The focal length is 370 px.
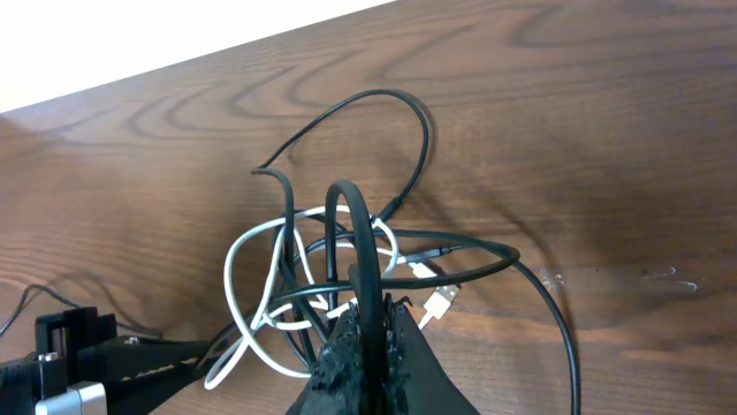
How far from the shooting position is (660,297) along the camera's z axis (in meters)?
0.218

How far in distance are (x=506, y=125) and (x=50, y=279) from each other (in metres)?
0.570

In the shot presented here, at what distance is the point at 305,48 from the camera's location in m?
0.444

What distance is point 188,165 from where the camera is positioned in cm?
45.0

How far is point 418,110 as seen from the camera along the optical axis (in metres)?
0.341

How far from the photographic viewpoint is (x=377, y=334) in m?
0.080

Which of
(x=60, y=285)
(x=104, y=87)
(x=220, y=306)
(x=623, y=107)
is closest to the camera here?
(x=623, y=107)

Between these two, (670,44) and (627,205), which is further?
(670,44)

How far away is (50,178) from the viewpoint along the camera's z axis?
0.582m

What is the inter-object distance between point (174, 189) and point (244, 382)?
0.248 metres

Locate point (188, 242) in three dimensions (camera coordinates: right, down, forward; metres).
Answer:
(-0.189, 0.040, 0.398)

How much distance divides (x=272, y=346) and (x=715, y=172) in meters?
0.336

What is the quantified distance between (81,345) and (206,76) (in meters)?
0.383

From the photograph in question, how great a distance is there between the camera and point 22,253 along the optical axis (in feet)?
1.729

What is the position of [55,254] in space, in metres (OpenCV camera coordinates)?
(-0.412, 0.065, 0.492)

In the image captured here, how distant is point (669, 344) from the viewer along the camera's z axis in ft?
0.683

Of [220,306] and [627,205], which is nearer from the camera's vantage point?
[627,205]
